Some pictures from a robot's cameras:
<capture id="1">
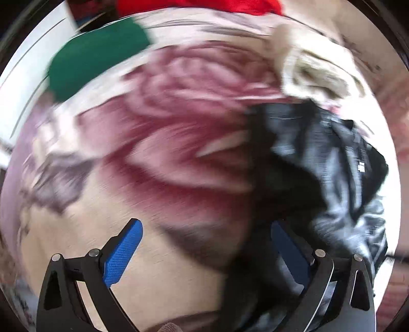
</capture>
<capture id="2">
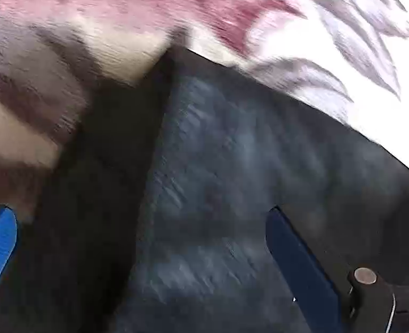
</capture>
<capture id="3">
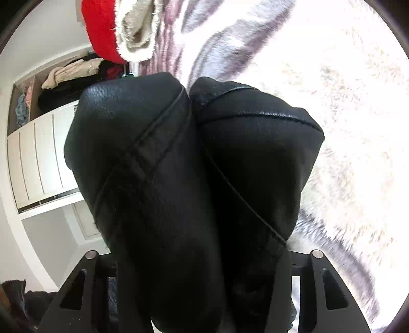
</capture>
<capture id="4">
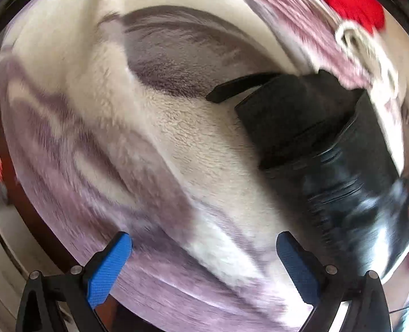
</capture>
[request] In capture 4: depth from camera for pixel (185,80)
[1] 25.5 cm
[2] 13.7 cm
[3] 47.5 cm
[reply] 2
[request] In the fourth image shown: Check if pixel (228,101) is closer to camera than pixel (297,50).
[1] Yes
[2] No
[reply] 1
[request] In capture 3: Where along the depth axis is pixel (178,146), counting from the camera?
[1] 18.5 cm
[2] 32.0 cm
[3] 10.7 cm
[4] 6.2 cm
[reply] 4
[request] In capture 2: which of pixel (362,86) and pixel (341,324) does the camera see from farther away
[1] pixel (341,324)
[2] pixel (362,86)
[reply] 2
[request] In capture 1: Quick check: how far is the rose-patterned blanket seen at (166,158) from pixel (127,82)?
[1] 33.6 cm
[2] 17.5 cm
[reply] 2
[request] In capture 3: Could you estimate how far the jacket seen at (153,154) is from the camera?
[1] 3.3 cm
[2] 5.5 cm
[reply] 2
